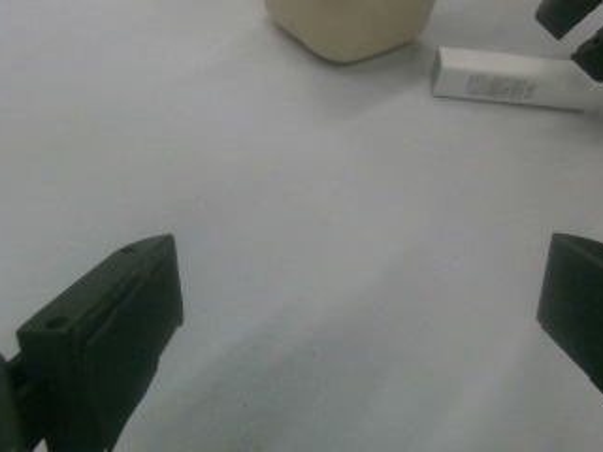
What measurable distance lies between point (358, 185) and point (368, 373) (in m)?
0.081

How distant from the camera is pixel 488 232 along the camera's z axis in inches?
6.57

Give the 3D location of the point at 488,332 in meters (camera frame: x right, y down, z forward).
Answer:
(0.066, 0.038, 0.141)

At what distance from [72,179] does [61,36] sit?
0.112 meters

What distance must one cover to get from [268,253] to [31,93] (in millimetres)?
146

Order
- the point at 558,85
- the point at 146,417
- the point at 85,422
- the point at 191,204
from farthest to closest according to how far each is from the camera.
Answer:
the point at 558,85 → the point at 191,204 → the point at 146,417 → the point at 85,422

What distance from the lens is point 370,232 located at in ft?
0.537

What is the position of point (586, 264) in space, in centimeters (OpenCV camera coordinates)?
(5.6, 0.8, 7.7)

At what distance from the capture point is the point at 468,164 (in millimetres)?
190

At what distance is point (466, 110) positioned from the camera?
0.215 m

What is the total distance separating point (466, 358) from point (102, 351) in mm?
114

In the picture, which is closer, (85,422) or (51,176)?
(85,422)

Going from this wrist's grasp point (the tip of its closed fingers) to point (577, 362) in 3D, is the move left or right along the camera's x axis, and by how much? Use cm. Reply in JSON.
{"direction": "right", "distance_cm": 4.1}

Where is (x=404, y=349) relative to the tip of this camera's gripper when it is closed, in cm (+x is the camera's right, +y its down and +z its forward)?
(2.0, 3.4, 2.3)

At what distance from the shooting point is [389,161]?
0.618ft

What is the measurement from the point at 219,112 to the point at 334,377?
0.446 ft

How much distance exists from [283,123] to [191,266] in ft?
0.285

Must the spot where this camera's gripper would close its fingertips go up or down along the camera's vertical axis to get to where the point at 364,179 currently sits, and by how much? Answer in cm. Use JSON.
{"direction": "up", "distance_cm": 2.8}

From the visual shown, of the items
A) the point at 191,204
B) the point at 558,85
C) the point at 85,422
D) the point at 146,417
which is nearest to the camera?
the point at 85,422

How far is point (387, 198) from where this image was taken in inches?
6.89

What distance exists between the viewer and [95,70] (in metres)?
0.215

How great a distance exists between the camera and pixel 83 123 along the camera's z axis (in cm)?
19.2

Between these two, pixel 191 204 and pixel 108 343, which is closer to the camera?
pixel 108 343

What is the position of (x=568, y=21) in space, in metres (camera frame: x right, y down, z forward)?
(0.148, -0.113, 0.218)

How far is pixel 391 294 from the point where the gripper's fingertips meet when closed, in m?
0.043

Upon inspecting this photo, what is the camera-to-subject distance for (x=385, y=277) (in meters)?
0.152

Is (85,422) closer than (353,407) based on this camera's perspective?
Yes
